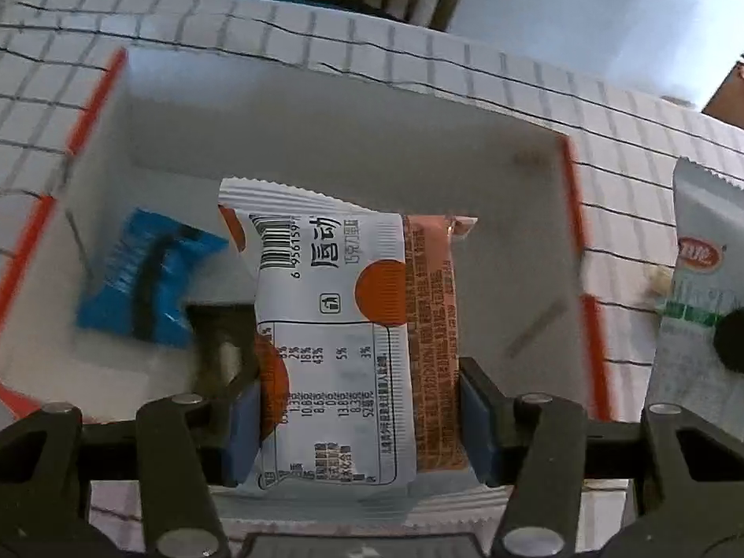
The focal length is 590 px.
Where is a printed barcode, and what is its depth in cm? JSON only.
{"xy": [278, 235], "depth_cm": 14.0}
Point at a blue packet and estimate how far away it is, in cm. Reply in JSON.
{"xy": [155, 256], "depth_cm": 31.1}
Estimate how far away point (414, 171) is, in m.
0.37
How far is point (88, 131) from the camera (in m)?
0.27
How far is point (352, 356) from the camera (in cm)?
13.0
